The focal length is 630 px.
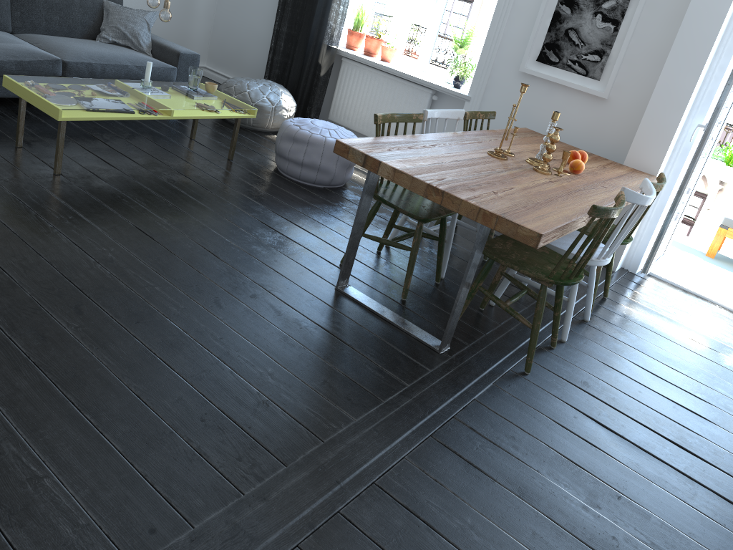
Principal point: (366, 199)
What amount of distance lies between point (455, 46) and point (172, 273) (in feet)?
11.3

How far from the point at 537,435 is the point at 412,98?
11.4ft

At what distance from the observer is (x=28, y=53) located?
13.9 ft

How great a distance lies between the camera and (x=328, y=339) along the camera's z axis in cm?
262

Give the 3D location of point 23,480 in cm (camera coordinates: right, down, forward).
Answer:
(-88, 72, 162)

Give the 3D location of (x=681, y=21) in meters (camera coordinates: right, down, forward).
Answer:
(2.05, -1.16, 4.11)

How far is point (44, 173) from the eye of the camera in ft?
11.2

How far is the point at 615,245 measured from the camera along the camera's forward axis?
309 centimetres

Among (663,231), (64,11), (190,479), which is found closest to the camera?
(190,479)

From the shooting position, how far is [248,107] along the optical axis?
11.6 metres

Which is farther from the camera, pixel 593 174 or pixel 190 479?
pixel 593 174

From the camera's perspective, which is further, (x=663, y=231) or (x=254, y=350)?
(x=663, y=231)

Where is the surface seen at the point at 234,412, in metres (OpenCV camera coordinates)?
(-0.43, 0.70, 2.06)

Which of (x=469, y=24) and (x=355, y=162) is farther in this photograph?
(x=469, y=24)

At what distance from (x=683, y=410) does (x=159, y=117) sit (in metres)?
3.14

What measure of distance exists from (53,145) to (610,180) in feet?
10.9

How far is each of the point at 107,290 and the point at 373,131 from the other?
11.4 ft

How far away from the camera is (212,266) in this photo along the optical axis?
2939 mm

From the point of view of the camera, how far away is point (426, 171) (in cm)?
273

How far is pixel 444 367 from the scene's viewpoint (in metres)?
2.65

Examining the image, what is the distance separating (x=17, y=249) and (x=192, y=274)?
0.71 meters

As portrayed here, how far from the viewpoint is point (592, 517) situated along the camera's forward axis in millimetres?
2037

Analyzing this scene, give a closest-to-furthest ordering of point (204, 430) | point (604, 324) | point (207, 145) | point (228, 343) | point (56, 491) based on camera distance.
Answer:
point (56, 491)
point (204, 430)
point (228, 343)
point (604, 324)
point (207, 145)
